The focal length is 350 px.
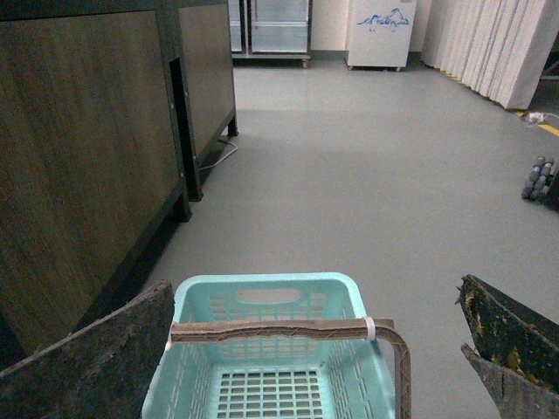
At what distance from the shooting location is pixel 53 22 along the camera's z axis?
0.49 meters

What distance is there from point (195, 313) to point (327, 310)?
0.718ft

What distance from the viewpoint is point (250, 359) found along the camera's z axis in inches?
24.39

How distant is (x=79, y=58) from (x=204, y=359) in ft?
1.72

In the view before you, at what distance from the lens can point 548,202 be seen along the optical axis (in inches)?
44.74

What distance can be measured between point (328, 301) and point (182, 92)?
726 millimetres

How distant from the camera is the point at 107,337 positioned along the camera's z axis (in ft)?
0.24

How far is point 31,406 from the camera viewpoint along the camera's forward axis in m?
0.06

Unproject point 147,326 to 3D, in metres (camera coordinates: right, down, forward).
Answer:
(-0.032, 0.027, 0.085)

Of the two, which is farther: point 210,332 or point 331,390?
point 331,390

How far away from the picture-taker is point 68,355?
0.06 meters

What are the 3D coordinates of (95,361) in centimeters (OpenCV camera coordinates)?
(-3.7, 3.0, 7.0)

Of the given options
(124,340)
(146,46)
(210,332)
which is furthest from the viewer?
(146,46)

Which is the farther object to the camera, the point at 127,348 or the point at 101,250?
the point at 101,250

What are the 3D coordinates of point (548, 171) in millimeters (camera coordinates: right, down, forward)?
(843, -134, 1082)

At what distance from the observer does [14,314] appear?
43.1 centimetres

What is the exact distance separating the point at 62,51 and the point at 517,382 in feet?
2.08

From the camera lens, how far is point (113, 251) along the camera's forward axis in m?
0.66

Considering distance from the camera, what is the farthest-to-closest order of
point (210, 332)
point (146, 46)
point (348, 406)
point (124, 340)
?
1. point (146, 46)
2. point (348, 406)
3. point (210, 332)
4. point (124, 340)

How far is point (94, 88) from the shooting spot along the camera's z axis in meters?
0.59

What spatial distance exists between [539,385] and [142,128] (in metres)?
0.82

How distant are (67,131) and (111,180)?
13.7cm
